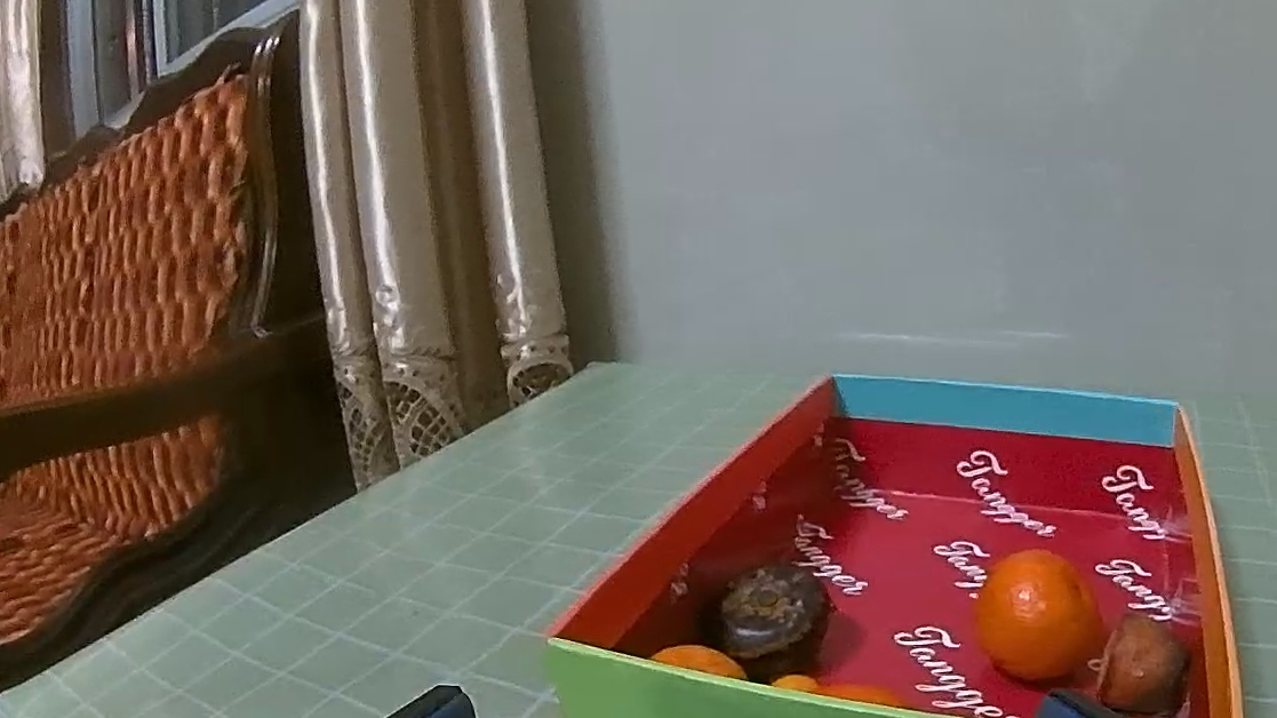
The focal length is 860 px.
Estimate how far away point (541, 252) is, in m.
0.700
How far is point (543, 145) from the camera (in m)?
0.735
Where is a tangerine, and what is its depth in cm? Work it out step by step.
Pixel: (1034, 609)
Opposite edges: (979, 644), (1089, 589)
Span in pixels = sqrt((1089 - 979)**2 + (644 - 589)**2) = 123 px
True span ~ 4.0 cm
Distance = focal length * true span / span in pixels = 860 * 4.0 / 123 = 28.0 cm
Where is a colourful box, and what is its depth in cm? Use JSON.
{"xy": [887, 486], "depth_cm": 41.7}
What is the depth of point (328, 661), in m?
0.309
